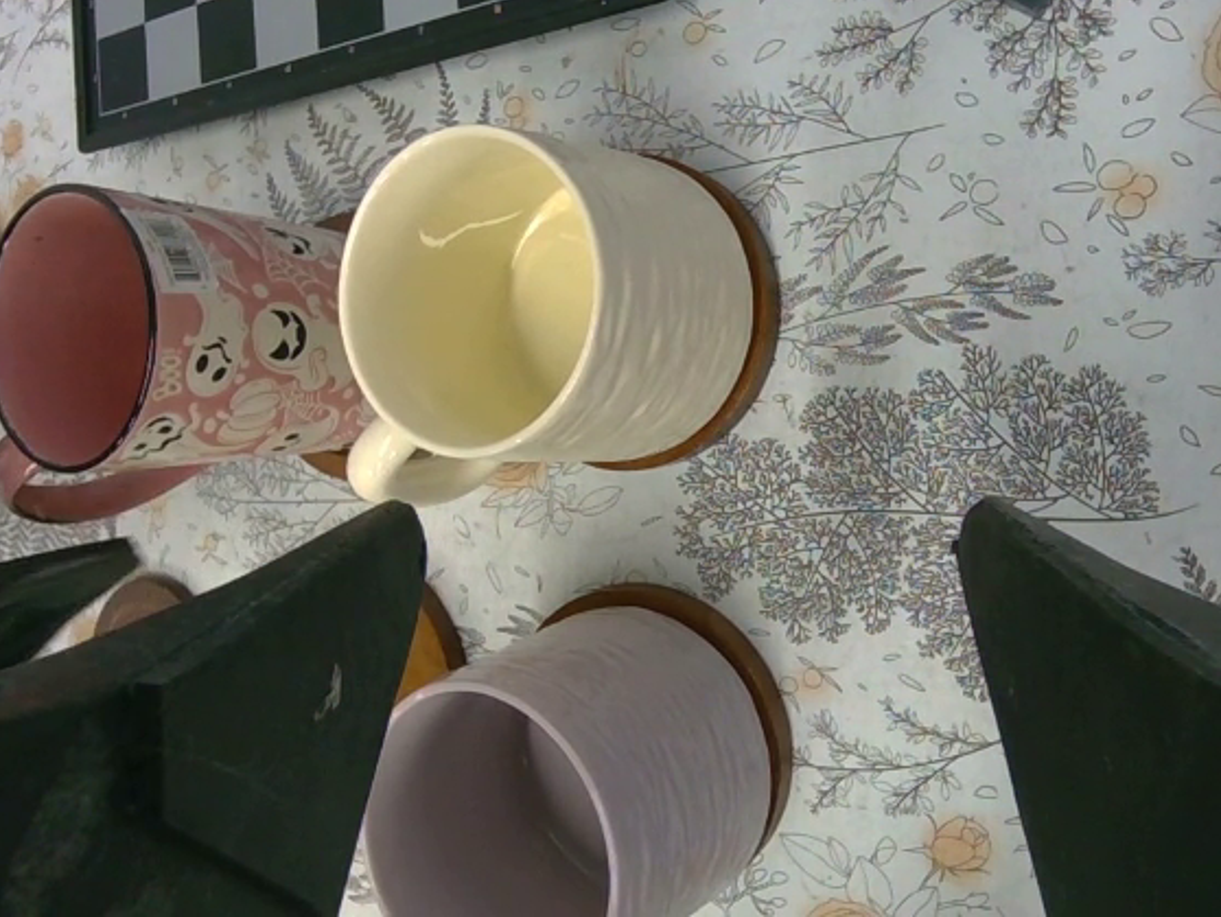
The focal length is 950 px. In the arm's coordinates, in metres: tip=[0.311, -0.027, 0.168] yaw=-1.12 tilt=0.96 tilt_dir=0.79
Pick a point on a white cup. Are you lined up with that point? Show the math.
White cup: pixel (541, 276)
Going straight down, the gripper lands at: (926, 461)
Gap right in the image ≈ -0.125 m
Gap up in the image ≈ 0.063 m
Image right, in the arm's axes = (cos(yaw), sin(yaw)) = (cos(-1.12), sin(-1.12)) = (0.436, -0.900)
Image up, in the arm's axes = (-sin(yaw), cos(yaw)) = (0.900, 0.436)
Move = gap right × image right + gap up × image up = -0.125 × (0.436, -0.900) + 0.063 × (0.900, 0.436) = (0.002, 0.140) m
Target = tip + move = (0.311, -0.027) + (0.002, 0.140) = (0.313, 0.113) m
Length of the move = √(0.002² + 0.140²) = 0.140 m
Lined up (within 0.02 m)? 0.140 ≥ 0.02, so no
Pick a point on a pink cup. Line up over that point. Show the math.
Pink cup: pixel (167, 368)
Going straight down, the gripper lands at: (926, 461)
Gap right in the image ≈ -0.185 m
Gap up in the image ≈ 0.029 m
Image right, in the arm's axes = (cos(yaw), sin(yaw)) = (cos(-1.12), sin(-1.12)) = (0.436, -0.900)
Image up, in the arm's axes = (-sin(yaw), cos(yaw)) = (0.900, 0.436)
Move = gap right × image right + gap up × image up = -0.185 × (0.436, -0.900) + 0.029 × (0.900, 0.436) = (-0.055, 0.179) m
Target = tip + move = (0.311, -0.027) + (-0.055, 0.179) = (0.256, 0.152) m
Length of the move = √((-0.055)² + 0.179²) = 0.187 m
Lined up to begin with (within 0.02 m)? 0.187 ≥ 0.02, so no
